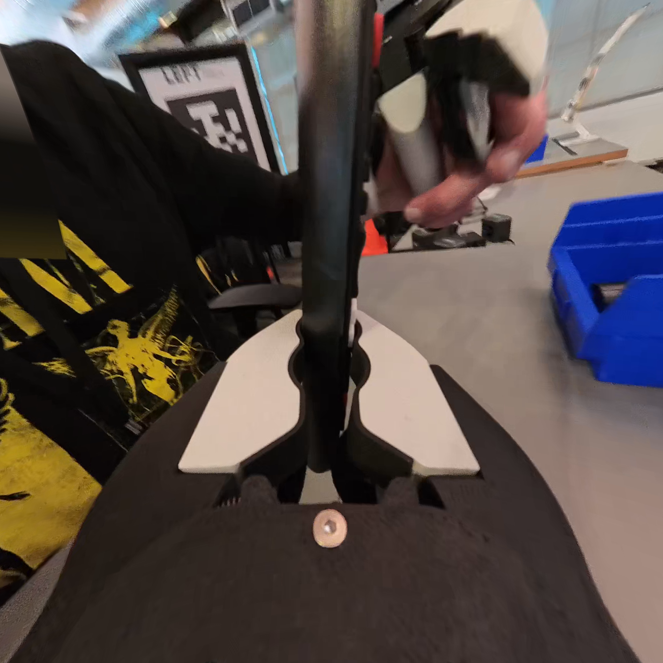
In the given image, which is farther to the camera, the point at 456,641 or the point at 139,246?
the point at 139,246

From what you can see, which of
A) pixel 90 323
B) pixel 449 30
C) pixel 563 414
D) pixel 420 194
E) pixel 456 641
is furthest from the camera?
pixel 90 323

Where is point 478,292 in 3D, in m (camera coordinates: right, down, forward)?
(0.213, -0.056, 0.409)

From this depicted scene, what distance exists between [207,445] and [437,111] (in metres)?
0.198

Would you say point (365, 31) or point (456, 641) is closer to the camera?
point (456, 641)

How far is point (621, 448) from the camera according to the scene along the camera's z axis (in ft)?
0.629

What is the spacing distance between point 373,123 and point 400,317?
250 millimetres

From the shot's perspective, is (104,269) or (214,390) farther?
(104,269)

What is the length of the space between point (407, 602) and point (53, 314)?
0.310 meters

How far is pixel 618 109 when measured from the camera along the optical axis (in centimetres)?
327.0

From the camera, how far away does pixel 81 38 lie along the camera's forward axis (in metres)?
3.271

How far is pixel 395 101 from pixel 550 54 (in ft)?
16.810

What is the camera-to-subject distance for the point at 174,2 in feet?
9.931

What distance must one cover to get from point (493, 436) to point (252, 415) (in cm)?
6.2

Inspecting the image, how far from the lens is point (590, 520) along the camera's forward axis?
0.163 metres

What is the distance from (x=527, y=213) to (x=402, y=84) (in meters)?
0.967

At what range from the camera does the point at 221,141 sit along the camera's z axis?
630 mm

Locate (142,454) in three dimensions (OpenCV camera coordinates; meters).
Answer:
(-0.043, 0.028, 0.064)

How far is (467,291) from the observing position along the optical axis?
0.419 metres

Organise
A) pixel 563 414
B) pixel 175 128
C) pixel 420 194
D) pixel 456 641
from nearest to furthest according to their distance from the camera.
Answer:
pixel 456 641, pixel 420 194, pixel 563 414, pixel 175 128

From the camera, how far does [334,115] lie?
0.072 m

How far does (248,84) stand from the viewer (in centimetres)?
61.5

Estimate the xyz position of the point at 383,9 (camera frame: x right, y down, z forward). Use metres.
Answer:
(0.031, -0.196, 0.172)
